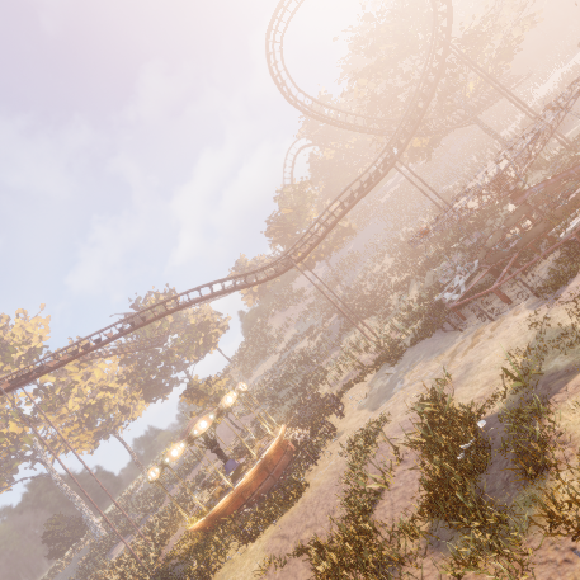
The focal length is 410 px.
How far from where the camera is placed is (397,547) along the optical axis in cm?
843

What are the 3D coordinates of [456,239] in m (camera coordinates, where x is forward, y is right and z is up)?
(33.95, 13.63, 4.24)

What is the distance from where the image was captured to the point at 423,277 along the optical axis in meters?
35.1

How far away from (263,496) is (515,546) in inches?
689

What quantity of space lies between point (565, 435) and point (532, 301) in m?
7.84

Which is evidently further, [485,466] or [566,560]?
[485,466]

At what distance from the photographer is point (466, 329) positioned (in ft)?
57.7

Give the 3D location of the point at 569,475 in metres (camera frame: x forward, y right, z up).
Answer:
(6.86, 4.49, -2.98)

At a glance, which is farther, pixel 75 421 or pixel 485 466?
pixel 75 421

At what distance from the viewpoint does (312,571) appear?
10.9 meters

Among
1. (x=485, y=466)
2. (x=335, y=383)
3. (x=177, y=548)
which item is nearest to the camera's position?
(x=485, y=466)

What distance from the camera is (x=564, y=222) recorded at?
15.2 meters

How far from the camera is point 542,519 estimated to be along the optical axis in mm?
6567

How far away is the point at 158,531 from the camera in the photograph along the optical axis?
30.9 metres

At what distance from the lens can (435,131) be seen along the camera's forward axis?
36958mm

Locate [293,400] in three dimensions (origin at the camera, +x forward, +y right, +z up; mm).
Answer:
(36684, 276, -9808)

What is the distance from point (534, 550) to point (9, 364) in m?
61.6

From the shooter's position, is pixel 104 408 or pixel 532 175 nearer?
pixel 532 175

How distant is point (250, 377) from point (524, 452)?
5506 centimetres

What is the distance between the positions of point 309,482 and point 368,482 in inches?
239

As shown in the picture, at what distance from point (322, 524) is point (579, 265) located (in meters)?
11.1

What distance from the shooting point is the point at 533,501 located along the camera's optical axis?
683 cm

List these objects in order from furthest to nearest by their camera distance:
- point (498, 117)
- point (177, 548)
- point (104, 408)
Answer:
point (498, 117)
point (104, 408)
point (177, 548)
